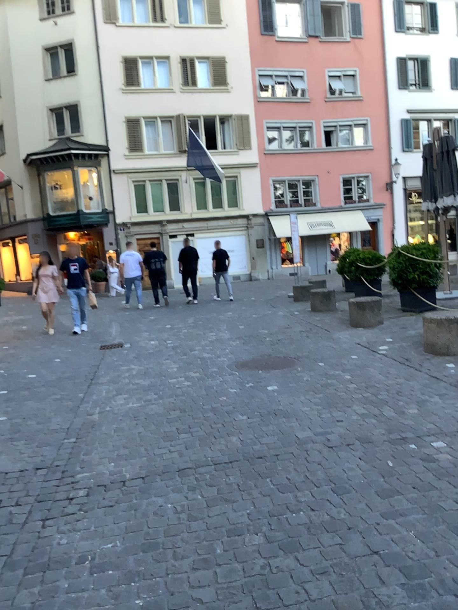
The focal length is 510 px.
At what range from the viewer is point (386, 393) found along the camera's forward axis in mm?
4172

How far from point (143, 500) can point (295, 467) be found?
876 millimetres

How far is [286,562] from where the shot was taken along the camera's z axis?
206 centimetres

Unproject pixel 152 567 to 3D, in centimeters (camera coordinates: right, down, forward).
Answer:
(-31, 112, 213)

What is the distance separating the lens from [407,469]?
9.16 ft

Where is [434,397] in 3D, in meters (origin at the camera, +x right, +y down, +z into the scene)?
(1.60, 0.78, 3.97)

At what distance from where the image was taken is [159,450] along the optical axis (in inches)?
134

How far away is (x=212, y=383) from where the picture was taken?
498 cm

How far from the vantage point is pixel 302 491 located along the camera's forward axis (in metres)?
2.64

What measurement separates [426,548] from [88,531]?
1.54 m

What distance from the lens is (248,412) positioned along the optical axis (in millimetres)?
4016

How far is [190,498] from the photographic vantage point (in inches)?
106

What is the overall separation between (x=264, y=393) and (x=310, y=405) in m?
0.56

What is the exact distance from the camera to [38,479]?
3.16m

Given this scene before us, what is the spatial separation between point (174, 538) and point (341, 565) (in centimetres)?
76

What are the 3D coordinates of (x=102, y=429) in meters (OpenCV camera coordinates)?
(-0.98, 1.02, 3.98)
